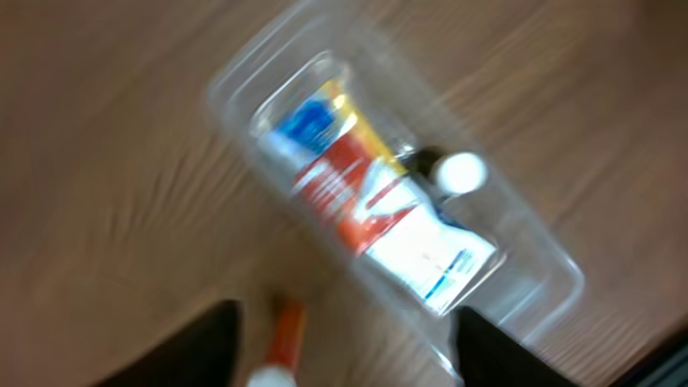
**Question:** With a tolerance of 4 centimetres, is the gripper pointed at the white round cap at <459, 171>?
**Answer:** no

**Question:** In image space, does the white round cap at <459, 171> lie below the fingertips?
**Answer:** No.

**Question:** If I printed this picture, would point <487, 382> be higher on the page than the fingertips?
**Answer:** No.

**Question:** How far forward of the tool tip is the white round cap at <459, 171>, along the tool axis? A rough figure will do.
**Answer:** The white round cap at <459, 171>: 16 centimetres.

